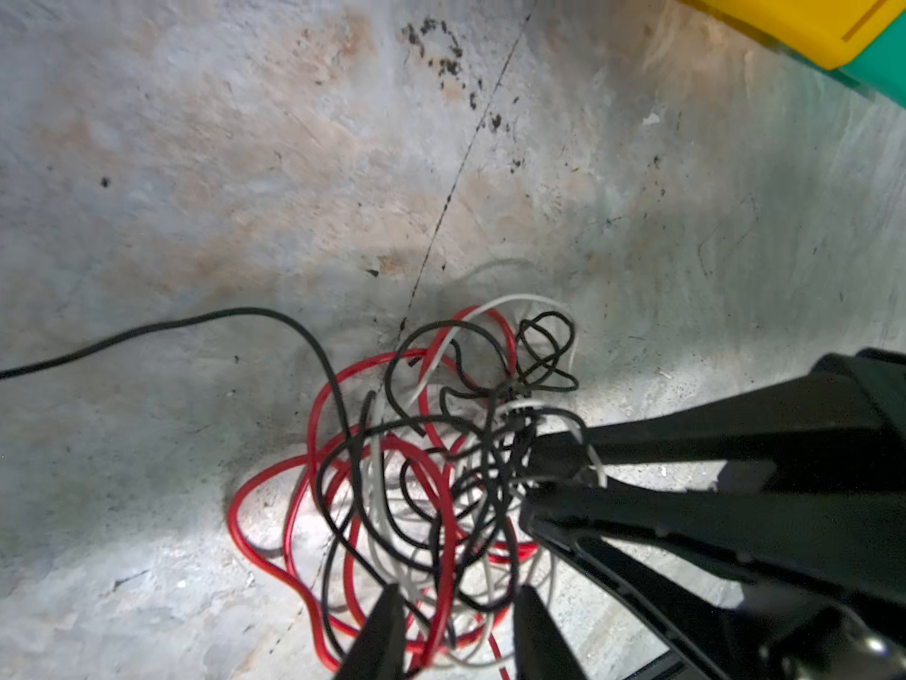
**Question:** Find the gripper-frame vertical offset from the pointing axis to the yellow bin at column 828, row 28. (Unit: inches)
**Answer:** 5.3 inches up

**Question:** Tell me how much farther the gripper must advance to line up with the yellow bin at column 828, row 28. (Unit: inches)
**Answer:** 6.3 inches

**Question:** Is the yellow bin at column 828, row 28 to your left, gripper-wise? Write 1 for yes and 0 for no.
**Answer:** 0

